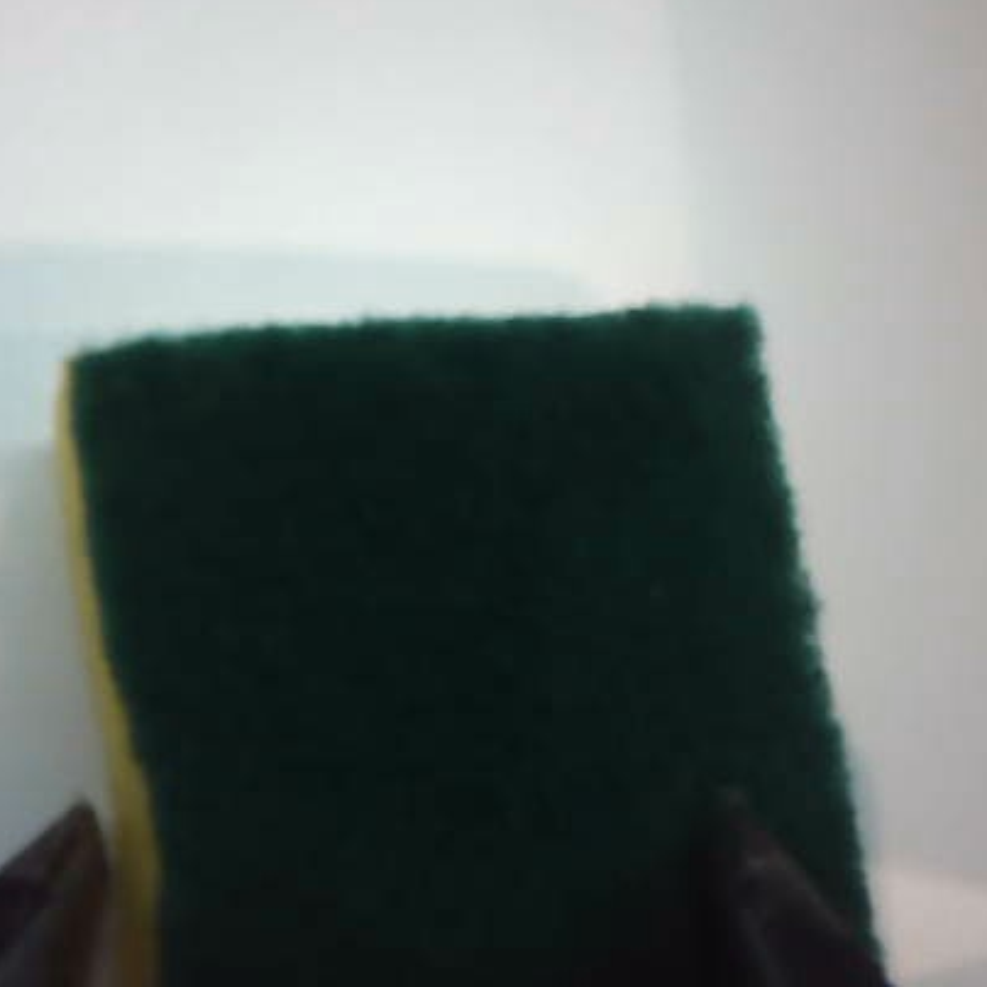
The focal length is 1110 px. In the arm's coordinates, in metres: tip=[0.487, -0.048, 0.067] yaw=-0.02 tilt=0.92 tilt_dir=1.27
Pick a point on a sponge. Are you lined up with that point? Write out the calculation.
Sponge: pixel (458, 646)
Going straight down, the gripper lands at: (406, 847)
Error right in the image ≈ 0.003 m
Error up in the image ≈ 0.017 m
Image right, in the arm's axes = (cos(yaw), sin(yaw)) = (cos(-0.02), sin(-0.02)) = (1.000, -0.020)
Image up, in the arm's axes = (-sin(yaw), cos(yaw)) = (0.020, 1.000)
Move = error right * image right + error up * image up = 0.003 * (1.000, -0.020) + 0.017 * (0.020, 1.000) = (0.003, 0.017) m
New position = tip + move = (0.487, -0.048) + (0.003, 0.017) = (0.490, -0.031) m
Distance to move = sqrt(0.003^2 + 0.017^2) = 0.017 m
Lined up (within 0.02 m)? 0.017 < 0.02, so yes
